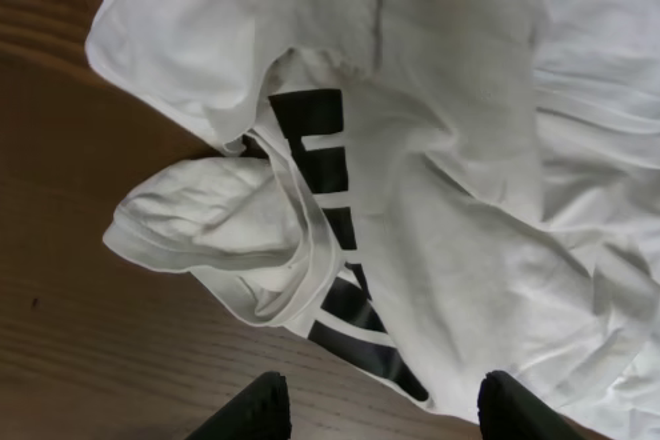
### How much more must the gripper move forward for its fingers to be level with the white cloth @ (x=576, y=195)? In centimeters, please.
19.2 centimeters

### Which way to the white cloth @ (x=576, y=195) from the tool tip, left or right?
right

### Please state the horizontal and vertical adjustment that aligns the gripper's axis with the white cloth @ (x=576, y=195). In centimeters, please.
right: 12.3 centimeters and down: 2.4 centimeters

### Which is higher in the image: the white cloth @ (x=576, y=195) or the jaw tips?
the white cloth @ (x=576, y=195)

